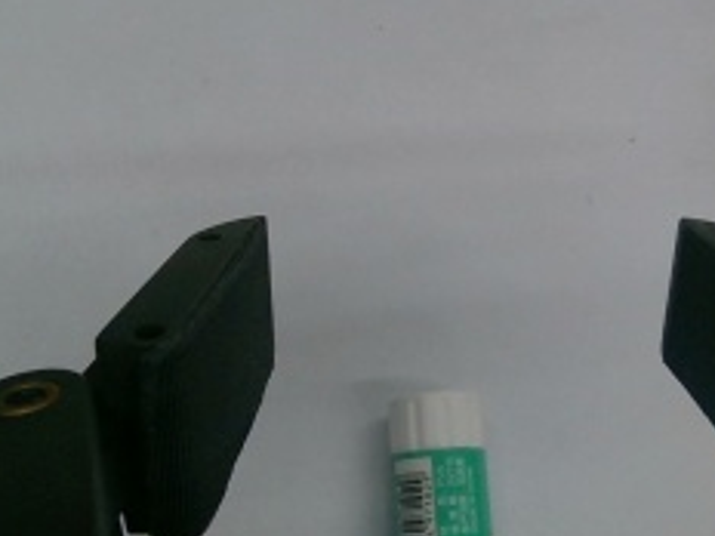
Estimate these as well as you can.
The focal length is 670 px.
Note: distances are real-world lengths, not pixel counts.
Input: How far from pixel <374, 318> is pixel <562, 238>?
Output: 0.069 metres
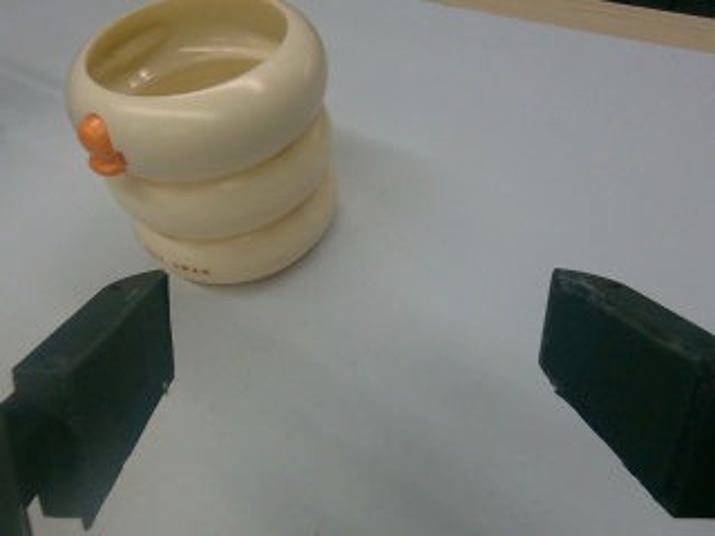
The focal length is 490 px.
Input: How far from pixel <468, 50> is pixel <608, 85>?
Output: 0.093 metres
